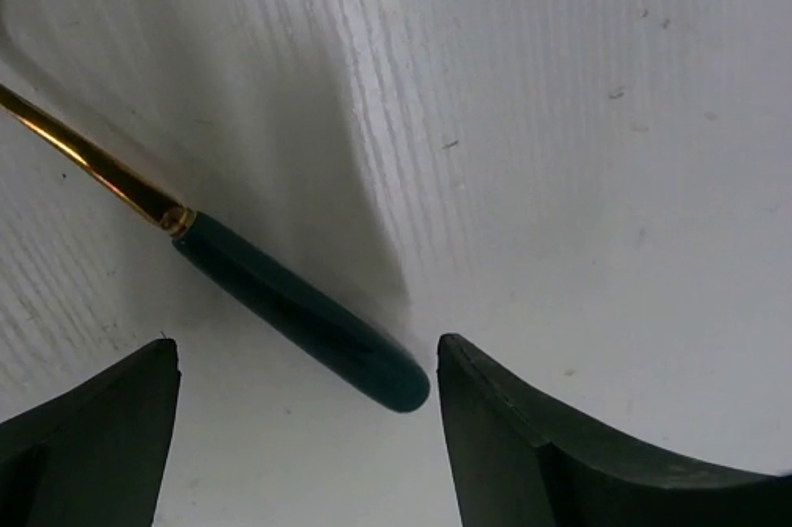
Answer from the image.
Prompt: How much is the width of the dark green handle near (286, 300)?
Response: 0.5 inches

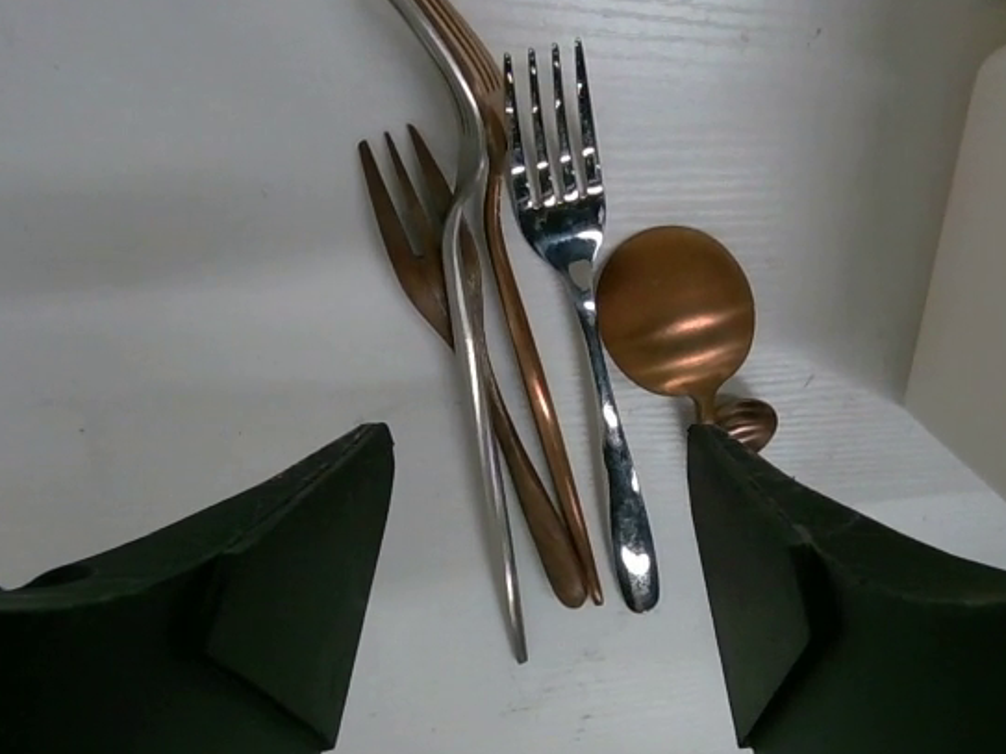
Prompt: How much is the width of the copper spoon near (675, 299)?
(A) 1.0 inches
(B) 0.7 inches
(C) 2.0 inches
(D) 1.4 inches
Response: C

